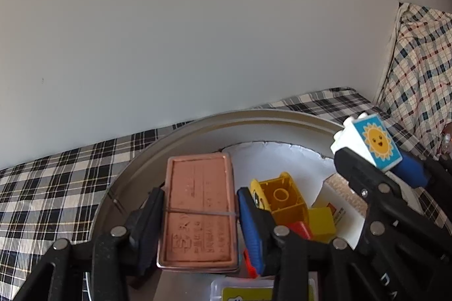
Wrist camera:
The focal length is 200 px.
The real-world width of the copper-coloured tin is close to 4 cm.
From the look of it, the round metal tray is 17 cm from the camera.
The estimated distance from the round metal tray seen at x=139, y=160 to the yellow brick seen at x=285, y=197 is 13 cm.
From the look of it, the yellow brick is 15 cm from the camera.
